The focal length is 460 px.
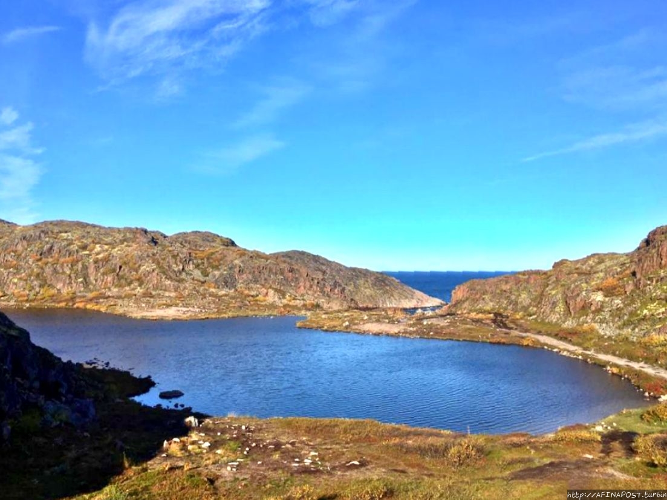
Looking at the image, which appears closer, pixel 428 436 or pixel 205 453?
pixel 205 453

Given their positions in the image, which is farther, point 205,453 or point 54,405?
point 54,405

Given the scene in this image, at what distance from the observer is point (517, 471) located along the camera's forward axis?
99.8 ft

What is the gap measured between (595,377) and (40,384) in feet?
248

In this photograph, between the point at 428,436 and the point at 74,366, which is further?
the point at 74,366

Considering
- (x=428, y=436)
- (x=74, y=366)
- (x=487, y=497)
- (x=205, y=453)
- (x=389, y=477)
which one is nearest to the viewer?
(x=487, y=497)

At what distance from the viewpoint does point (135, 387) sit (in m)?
66.5

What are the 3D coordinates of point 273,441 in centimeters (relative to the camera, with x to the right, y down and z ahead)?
(-510, 1617, 3916)

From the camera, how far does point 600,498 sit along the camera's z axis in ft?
73.4

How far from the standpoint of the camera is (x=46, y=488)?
26.6m

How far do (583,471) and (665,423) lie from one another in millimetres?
20619

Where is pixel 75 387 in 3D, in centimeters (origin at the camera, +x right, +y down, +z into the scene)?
(-2870, 1539, 5157)

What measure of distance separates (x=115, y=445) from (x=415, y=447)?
76.5 ft

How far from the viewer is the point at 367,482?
2752cm

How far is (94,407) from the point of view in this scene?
162 ft

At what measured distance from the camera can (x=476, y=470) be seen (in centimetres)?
3163

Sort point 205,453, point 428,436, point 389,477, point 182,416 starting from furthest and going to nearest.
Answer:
point 182,416 > point 428,436 > point 205,453 > point 389,477

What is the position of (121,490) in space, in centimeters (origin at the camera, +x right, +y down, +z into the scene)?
(-1200, 1364, 2630)

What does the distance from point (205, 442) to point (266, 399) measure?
74.0 ft

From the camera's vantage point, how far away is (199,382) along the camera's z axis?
6927 centimetres

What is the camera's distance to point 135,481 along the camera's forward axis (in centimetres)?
2791

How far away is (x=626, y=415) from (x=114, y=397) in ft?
189

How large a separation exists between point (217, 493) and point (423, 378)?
51.7 m
